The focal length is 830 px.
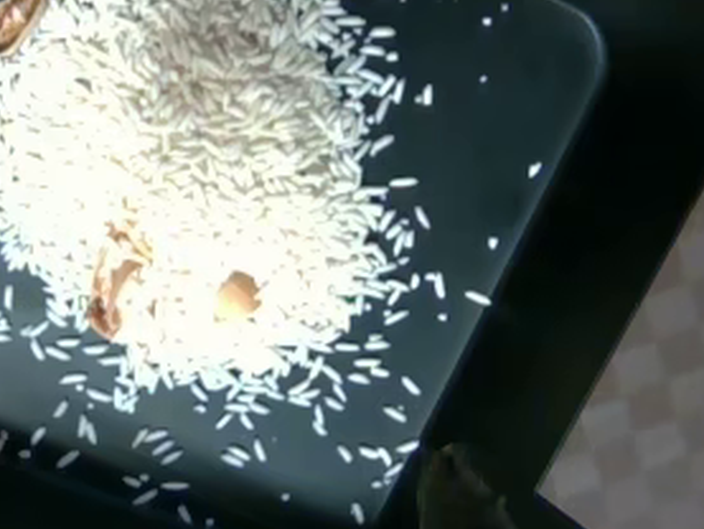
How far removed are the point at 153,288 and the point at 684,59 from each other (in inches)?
5.20

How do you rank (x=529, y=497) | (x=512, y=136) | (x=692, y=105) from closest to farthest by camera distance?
(x=529, y=497) < (x=692, y=105) < (x=512, y=136)

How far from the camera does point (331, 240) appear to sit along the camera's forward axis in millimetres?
212

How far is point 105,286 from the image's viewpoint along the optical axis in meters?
0.20

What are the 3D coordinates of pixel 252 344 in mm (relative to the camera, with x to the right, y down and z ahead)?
(-26, 21, 216)

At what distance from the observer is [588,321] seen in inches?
8.08

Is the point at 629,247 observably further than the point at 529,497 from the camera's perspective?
Yes

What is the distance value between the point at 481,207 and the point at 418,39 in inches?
1.83

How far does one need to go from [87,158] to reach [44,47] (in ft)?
0.09

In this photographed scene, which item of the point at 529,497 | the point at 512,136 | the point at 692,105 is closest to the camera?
the point at 529,497

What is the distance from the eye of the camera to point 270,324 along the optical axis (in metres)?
0.21

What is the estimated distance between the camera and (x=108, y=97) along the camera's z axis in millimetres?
188

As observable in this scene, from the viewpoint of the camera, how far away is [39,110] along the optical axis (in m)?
0.19

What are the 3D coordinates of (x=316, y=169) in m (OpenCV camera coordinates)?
(-0.009, -0.024, 0.205)

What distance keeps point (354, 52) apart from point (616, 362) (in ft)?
0.37

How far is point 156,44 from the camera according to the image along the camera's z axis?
188mm

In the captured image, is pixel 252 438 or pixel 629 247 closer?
pixel 629 247

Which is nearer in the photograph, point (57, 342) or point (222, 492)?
point (57, 342)

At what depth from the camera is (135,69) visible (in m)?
0.19

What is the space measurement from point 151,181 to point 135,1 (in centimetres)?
4.3

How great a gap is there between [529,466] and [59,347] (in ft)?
0.39

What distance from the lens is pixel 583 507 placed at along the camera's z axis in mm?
255

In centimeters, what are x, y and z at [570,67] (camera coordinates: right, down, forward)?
(5.3, -5.0, 21.6)
